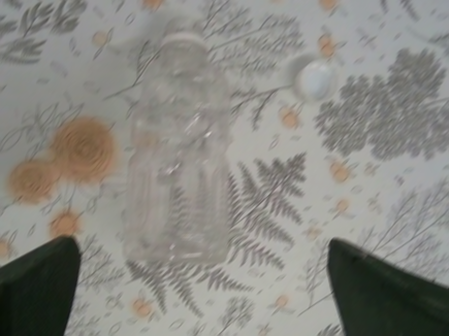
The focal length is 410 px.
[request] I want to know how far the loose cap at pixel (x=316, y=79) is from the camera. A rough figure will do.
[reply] ~12 in
